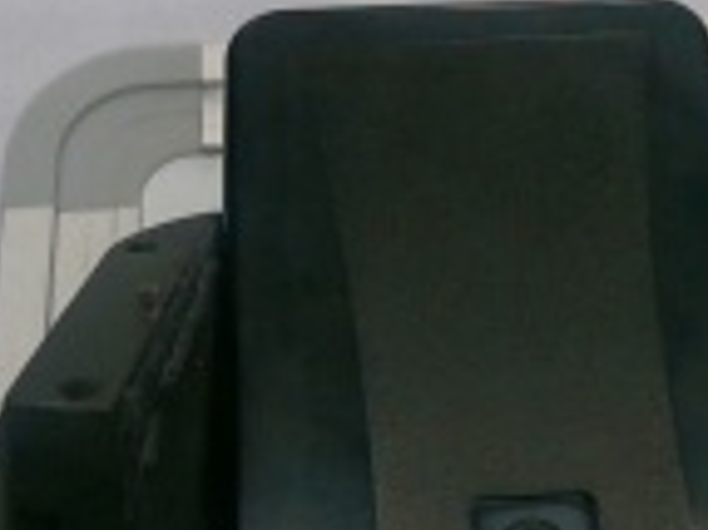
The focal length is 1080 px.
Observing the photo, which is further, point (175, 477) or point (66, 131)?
point (66, 131)

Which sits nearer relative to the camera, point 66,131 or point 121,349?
point 121,349

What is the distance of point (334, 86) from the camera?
9.5cm

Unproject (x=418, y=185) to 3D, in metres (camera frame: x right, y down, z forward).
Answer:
(0.005, -0.007, 0.090)

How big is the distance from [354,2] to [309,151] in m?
0.083

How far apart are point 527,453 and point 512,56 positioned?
0.121 feet

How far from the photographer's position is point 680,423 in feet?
0.263

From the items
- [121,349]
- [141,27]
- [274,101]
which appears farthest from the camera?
[141,27]

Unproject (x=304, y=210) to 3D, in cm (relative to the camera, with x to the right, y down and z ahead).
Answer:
(-0.4, -0.4, 8.9)

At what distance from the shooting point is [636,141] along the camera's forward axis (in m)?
0.092

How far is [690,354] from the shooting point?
3.27 inches

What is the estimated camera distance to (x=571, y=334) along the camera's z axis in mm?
84

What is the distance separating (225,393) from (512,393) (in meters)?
0.022

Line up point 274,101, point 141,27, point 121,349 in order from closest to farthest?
point 121,349
point 274,101
point 141,27

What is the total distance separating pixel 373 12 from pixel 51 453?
5.2cm

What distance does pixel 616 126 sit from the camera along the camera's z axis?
0.305 feet

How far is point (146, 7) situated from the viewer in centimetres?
16.9

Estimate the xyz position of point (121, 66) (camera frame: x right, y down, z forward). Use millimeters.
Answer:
(-31, -27, 146)

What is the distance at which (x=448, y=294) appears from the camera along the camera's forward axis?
86 millimetres

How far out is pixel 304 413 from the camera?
82 millimetres

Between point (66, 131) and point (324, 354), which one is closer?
point (324, 354)

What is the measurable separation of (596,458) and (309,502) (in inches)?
0.84
